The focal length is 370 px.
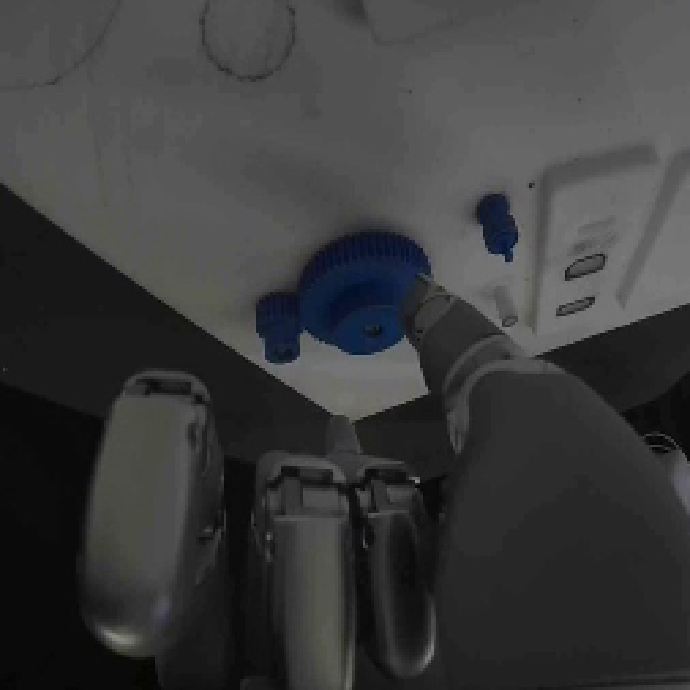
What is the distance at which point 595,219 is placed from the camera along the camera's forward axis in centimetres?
13.4

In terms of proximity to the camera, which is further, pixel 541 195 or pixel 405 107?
pixel 541 195

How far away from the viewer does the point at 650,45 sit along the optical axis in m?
0.077

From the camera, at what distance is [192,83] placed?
3.54 inches

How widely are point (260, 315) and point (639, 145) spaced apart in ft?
0.557

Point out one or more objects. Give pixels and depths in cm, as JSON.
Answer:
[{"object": "blue gear", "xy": [355, 287], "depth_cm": 15.0}, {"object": "small blue peg", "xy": [282, 325], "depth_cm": 15.9}]

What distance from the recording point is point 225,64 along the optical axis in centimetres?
8.8

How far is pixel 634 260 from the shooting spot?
0.163 meters

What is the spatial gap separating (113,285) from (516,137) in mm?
162

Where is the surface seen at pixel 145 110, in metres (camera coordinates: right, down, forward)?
(-0.058, -0.053, 0.092)

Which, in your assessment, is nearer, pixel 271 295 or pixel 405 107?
pixel 405 107

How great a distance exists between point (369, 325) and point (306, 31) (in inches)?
4.00

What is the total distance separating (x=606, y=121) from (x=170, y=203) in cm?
15.4

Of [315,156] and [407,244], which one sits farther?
[407,244]

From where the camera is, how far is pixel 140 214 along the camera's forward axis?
0.388 feet

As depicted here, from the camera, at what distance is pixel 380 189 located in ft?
0.422

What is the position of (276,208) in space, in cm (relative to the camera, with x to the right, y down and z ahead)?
(-2.5, -3.9, 12.9)

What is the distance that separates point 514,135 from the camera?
0.112 metres
